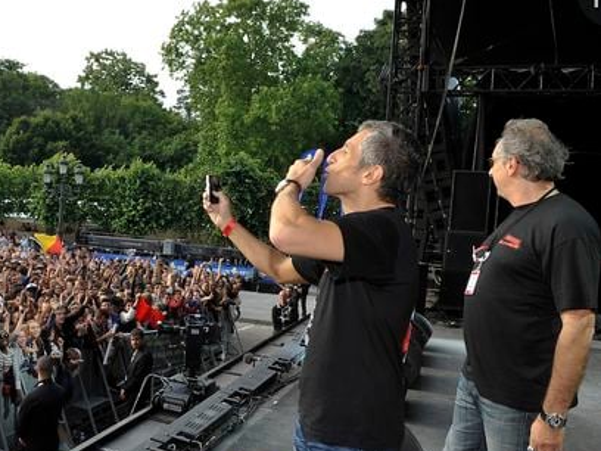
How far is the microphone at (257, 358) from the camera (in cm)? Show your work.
Edges: (243, 355), (268, 358)
Real span across the view: about 25.8 cm
Apparent span = sqrt((268 - 243)^2 + (358 - 355)^2) = 25 px
Focal length: about 620 px
Distance from the camera = focal length * real span / apparent span = 620 * 25.8 / 25 = 639.8 cm
